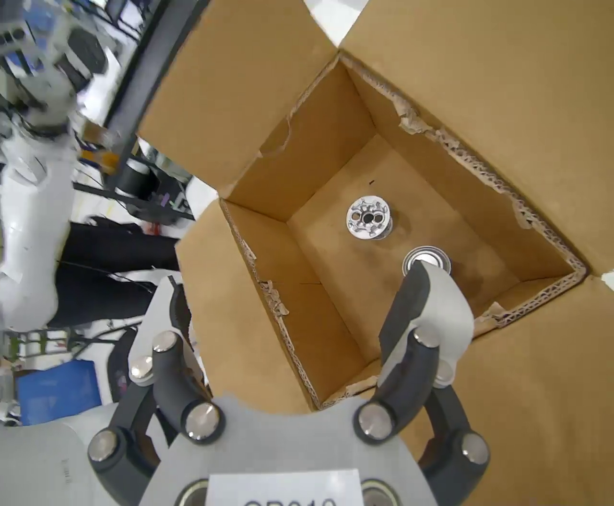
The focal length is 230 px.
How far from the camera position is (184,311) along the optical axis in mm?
105

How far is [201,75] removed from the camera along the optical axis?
0.793 ft

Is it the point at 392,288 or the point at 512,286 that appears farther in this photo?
the point at 392,288

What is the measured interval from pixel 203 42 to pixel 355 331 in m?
0.403

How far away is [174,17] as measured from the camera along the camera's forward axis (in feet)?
1.742

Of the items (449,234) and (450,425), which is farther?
(449,234)

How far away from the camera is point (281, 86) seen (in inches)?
10.38

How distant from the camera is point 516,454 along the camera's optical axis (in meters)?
0.121

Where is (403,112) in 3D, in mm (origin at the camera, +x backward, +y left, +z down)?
(-201, -92, -122)

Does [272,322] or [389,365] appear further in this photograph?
[272,322]

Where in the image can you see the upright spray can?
[428, 255]

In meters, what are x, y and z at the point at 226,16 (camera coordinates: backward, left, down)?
(-0.212, 0.072, -0.228)

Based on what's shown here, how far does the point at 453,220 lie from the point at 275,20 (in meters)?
0.309

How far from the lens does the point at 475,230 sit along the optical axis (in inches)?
11.19

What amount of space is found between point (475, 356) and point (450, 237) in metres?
0.195

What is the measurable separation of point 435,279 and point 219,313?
26.6 cm

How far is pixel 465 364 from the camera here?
0.148 meters

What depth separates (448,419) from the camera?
70 mm
